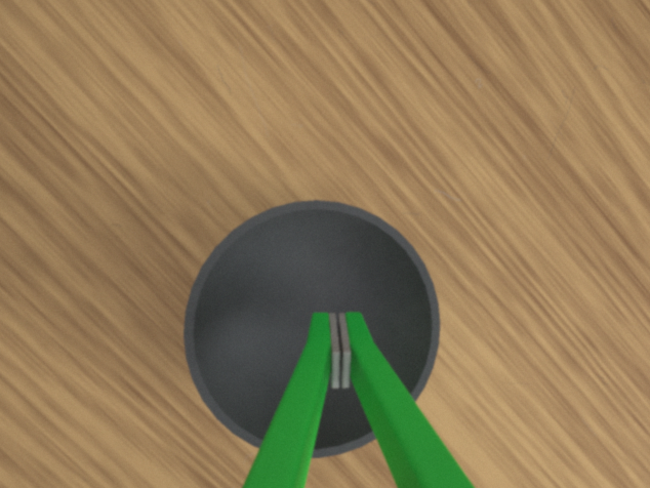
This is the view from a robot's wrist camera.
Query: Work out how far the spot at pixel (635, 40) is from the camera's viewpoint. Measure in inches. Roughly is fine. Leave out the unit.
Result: 7
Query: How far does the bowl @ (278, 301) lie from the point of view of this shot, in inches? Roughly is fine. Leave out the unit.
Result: 6
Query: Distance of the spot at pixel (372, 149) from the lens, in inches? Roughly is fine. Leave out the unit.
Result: 7
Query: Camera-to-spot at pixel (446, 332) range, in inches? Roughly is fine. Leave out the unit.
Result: 7
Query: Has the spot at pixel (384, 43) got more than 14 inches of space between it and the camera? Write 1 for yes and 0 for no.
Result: 0
